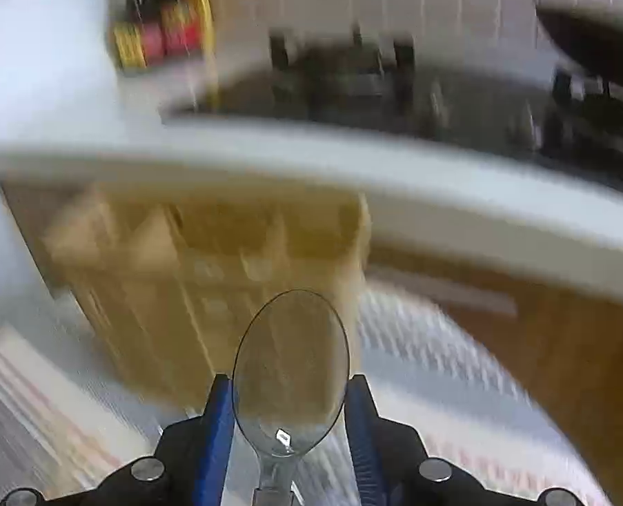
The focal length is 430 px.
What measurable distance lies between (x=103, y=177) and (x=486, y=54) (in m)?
0.721

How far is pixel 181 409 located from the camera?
0.296 meters

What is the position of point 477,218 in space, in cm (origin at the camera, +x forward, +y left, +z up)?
(30.7, -12.7, 2.8)

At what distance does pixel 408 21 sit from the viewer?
2.468 feet

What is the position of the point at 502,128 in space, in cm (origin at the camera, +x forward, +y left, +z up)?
(42.6, -21.3, 14.2)

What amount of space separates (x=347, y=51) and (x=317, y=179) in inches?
13.03

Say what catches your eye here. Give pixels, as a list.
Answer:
- clear plastic spoon (290, 367)
- wooden utensil organizer (211, 260)

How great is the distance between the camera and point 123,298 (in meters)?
0.227

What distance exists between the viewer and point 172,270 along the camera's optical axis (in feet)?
0.661

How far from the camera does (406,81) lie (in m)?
0.566

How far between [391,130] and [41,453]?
435 mm

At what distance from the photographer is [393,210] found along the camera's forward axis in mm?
332

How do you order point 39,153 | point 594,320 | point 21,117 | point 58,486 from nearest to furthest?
point 58,486, point 594,320, point 39,153, point 21,117

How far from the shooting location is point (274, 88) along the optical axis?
1.792ft

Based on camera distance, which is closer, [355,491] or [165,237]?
[355,491]

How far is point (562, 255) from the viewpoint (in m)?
0.293

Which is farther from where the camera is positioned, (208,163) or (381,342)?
(208,163)

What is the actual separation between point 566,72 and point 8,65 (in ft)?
2.844
